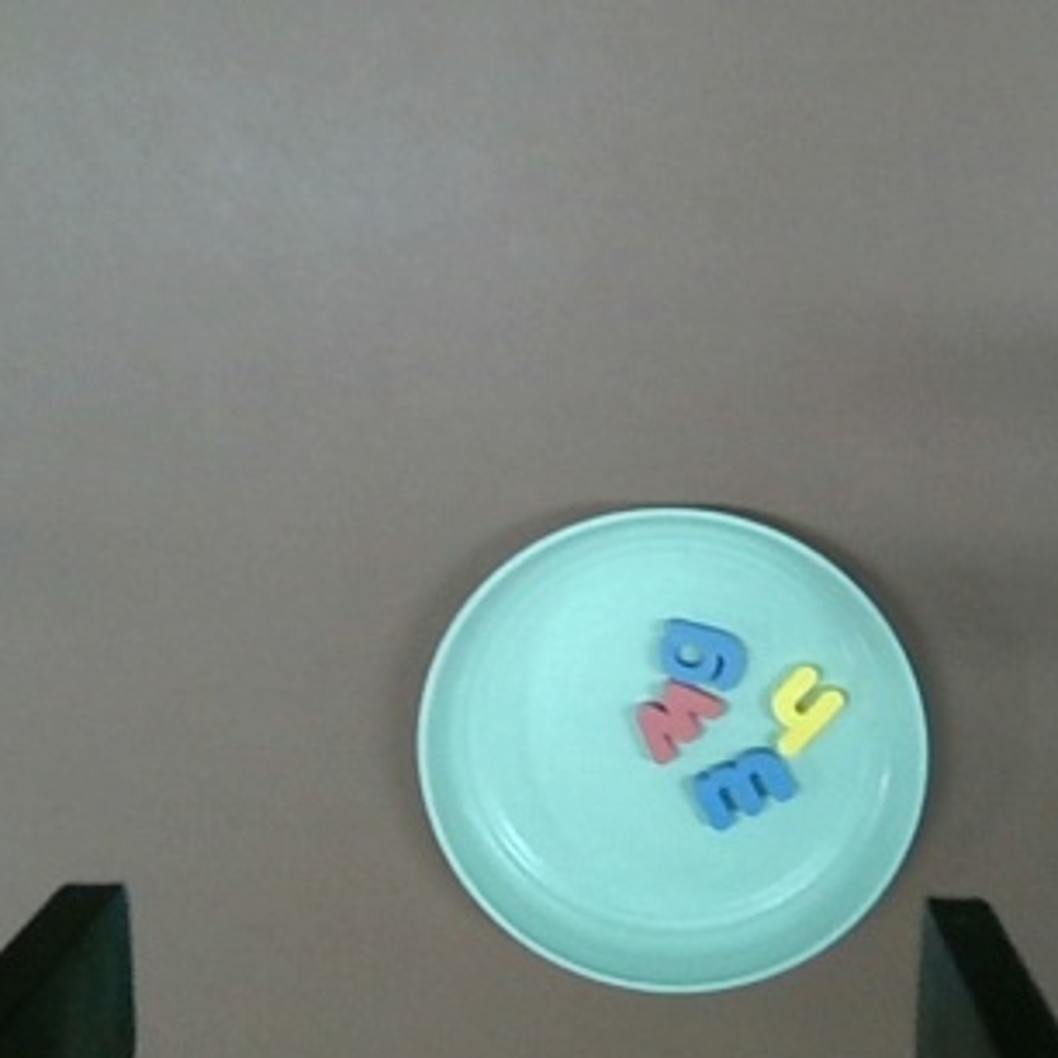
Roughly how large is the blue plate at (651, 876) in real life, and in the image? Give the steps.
True span ≈ 19.9 cm
Opposite edges: (420, 750), (924, 750)
Span in pixels = 924 - 420 = 504 px
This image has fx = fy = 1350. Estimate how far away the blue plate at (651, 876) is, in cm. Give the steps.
Depth = focal length × true span / span in pixels = 1350 × 19.9 / 504 = 53.3 cm
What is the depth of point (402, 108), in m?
0.525
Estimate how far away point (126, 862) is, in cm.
57.5
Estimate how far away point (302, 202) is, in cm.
53.3
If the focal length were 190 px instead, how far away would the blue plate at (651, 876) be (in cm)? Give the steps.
Depth = focal length × true span / span in pixels = 190 × 19.9 / 504 = 7.5 cm
